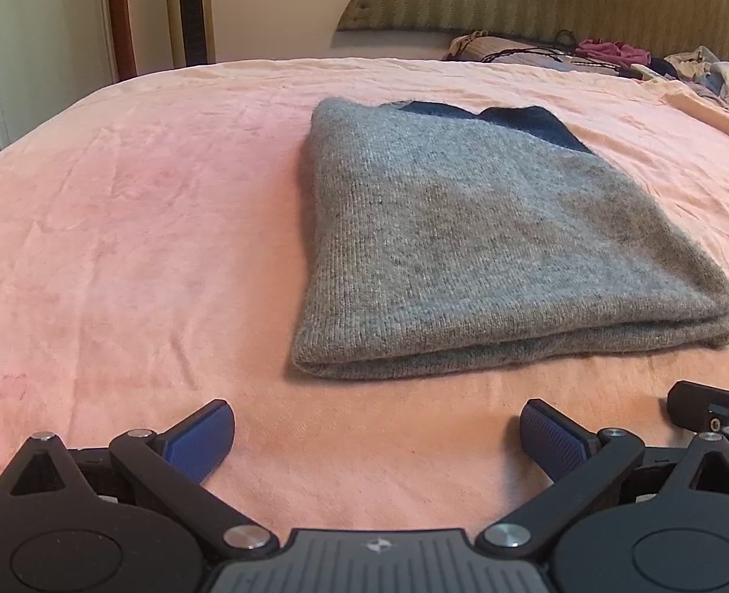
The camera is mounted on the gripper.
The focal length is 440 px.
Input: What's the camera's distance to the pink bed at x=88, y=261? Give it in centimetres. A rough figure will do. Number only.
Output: 21
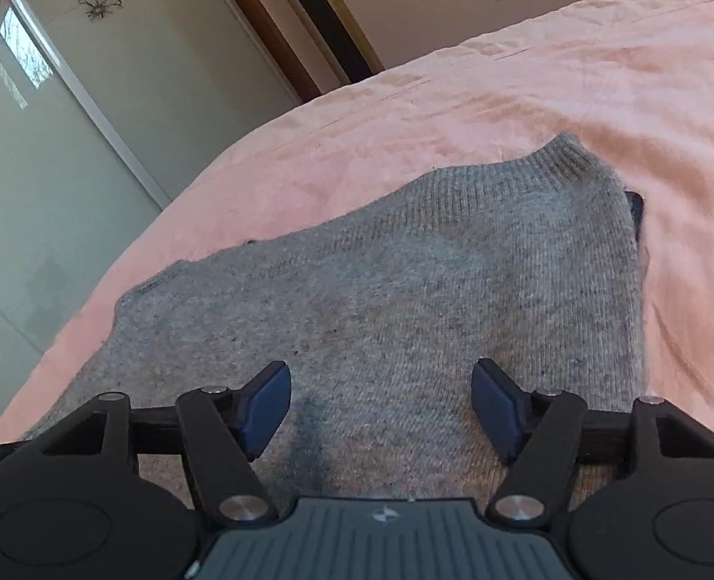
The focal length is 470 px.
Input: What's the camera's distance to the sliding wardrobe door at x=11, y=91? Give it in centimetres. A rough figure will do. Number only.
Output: 73
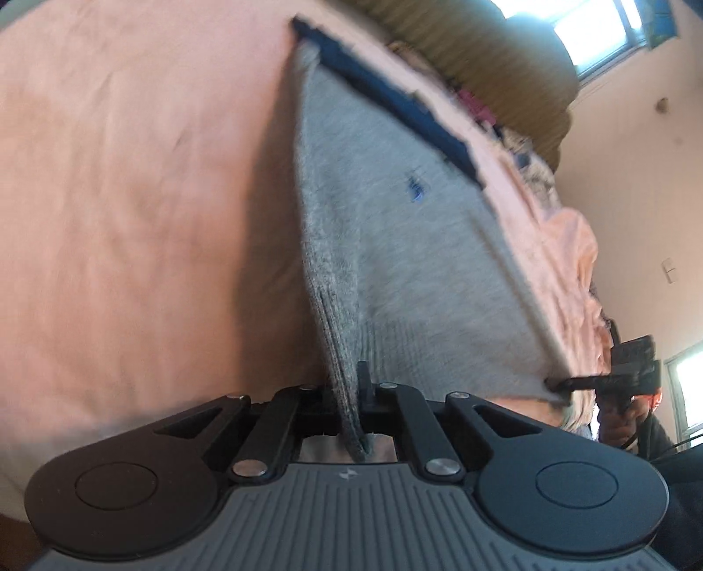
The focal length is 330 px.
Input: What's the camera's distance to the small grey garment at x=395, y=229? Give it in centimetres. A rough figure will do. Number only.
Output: 26
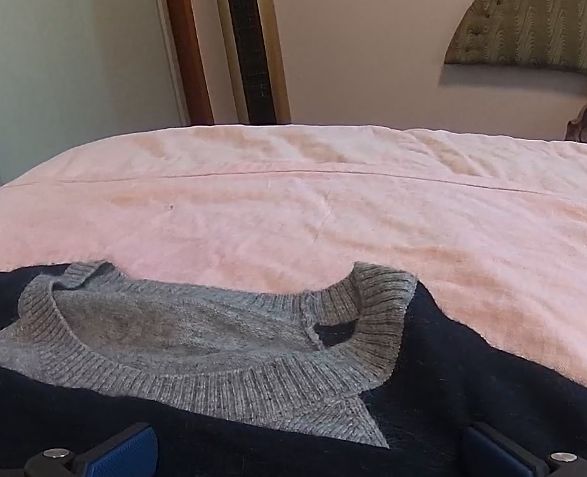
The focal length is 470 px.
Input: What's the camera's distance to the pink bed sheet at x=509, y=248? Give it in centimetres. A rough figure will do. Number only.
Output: 25
